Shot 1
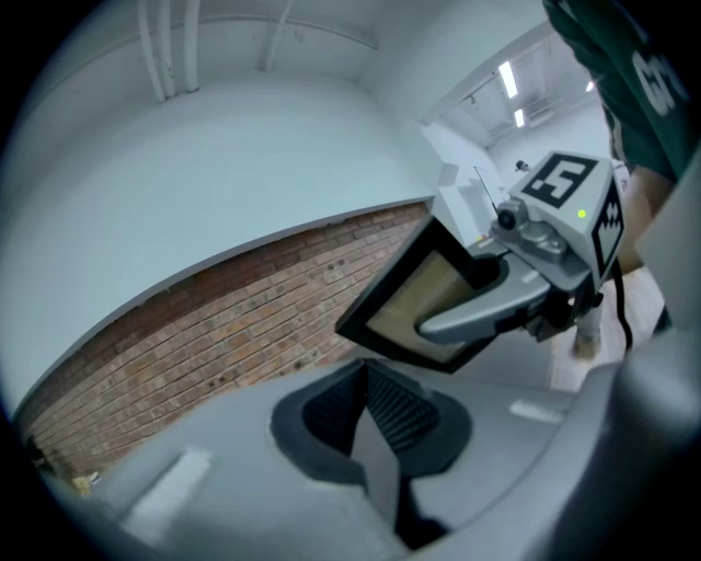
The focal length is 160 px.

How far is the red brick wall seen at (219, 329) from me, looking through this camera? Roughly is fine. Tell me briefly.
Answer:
59cm from the camera.
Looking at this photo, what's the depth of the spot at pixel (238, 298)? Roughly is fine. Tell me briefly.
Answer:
I'd estimate 65cm.
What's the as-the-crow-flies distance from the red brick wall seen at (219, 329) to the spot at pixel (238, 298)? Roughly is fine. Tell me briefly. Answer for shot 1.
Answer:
Approximately 16cm.
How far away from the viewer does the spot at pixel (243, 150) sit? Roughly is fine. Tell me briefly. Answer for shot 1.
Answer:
Its depth is about 62cm.
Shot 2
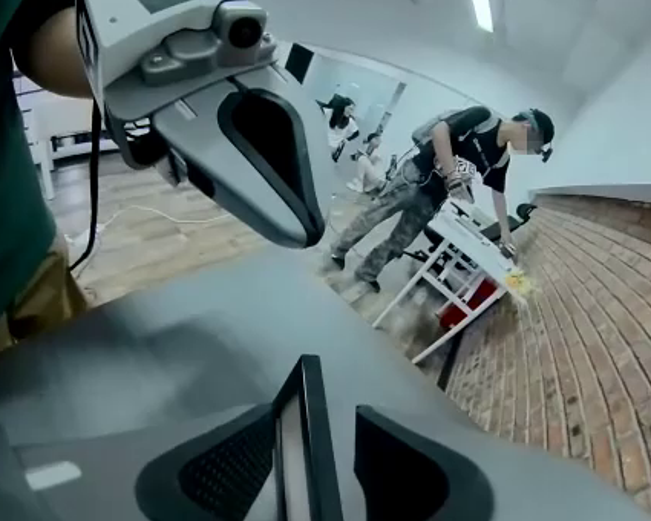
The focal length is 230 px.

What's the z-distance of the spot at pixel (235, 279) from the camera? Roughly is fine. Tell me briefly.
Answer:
33cm.
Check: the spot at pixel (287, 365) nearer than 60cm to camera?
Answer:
yes
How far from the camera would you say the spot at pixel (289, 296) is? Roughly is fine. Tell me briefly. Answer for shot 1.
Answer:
Depth: 76cm.
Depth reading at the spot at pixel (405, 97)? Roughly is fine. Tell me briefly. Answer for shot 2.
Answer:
About 333cm.
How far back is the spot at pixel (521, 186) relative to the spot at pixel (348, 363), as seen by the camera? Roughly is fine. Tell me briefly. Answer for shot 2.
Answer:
About 230cm further away.
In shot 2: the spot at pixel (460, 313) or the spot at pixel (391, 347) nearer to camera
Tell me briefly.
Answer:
The spot at pixel (391, 347) is nearer the lens.
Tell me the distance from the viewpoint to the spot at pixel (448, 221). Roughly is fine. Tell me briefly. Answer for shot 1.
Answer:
I'd estimate 133cm.
